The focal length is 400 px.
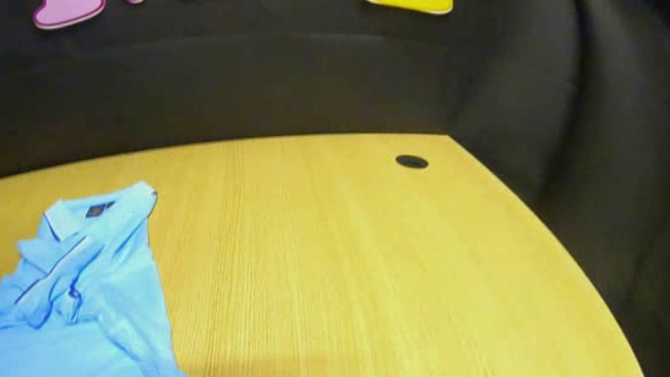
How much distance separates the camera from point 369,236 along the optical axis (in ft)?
1.451

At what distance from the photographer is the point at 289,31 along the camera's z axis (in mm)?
605

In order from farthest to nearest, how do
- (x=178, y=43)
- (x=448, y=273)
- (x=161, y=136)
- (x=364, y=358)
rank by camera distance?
1. (x=161, y=136)
2. (x=178, y=43)
3. (x=448, y=273)
4. (x=364, y=358)

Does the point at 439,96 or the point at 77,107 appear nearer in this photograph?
the point at 77,107

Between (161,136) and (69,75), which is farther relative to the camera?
(161,136)

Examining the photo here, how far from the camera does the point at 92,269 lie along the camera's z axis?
1.153 ft

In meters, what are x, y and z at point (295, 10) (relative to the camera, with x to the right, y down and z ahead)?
(-0.030, -0.329, 0.583)

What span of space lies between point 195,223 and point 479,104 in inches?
24.31

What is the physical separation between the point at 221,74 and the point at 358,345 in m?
0.527

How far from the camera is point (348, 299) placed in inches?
13.53

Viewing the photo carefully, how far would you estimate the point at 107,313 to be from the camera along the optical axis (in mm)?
291

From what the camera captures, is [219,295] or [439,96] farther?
[439,96]

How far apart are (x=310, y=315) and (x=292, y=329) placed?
24mm

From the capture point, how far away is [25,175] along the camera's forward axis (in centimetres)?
62.7

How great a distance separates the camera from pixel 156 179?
58.3 centimetres

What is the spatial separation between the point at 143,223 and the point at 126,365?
0.251 meters

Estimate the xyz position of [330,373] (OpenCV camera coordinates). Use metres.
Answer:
(0.004, 0.152, 0.264)

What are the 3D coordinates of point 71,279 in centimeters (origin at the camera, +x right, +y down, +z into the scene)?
(-26.5, 9.7, 32.4)

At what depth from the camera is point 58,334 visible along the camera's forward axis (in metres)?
0.265

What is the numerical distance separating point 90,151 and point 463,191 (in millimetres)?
649

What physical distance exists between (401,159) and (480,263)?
0.949 ft

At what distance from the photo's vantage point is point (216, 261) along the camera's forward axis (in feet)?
1.267

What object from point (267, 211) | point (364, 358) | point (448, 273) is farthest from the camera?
point (267, 211)
